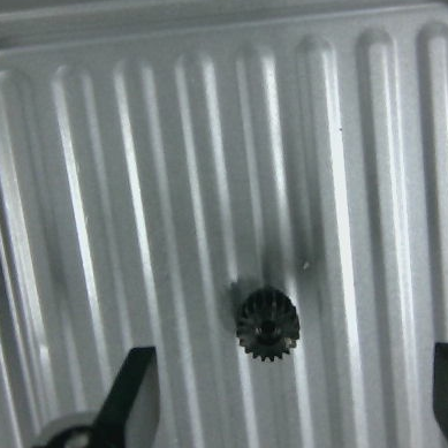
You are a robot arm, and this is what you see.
Give the end-effector-frame move to the gear, all three parts.
0.7 centimeters to the left, then 0.5 centimeters up, then 2.0 centimeters forward
